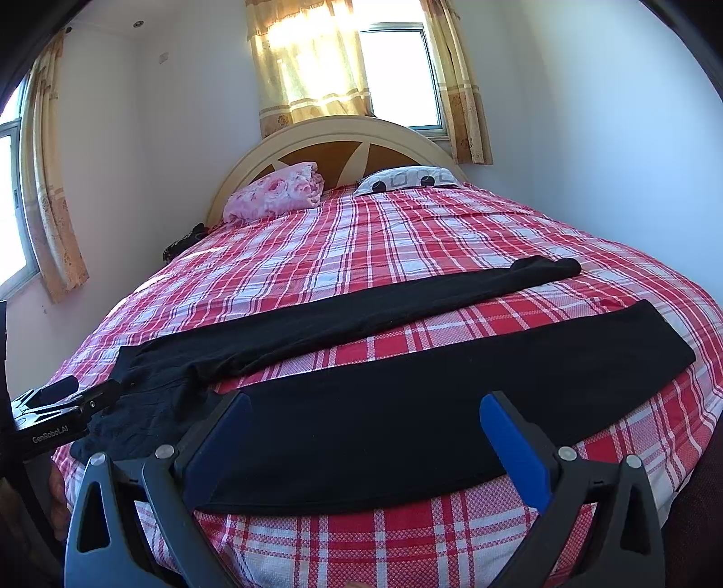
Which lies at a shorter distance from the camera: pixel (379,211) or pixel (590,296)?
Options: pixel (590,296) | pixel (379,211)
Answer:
pixel (590,296)
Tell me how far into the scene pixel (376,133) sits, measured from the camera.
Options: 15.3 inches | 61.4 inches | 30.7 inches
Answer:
61.4 inches
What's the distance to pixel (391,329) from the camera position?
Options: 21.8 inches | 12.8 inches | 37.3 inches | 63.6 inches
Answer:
12.8 inches
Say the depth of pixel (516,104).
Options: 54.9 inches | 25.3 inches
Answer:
54.9 inches
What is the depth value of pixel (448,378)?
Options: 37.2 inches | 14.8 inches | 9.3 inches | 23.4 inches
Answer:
9.3 inches
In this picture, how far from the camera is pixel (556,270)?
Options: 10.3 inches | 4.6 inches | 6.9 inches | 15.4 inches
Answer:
15.4 inches
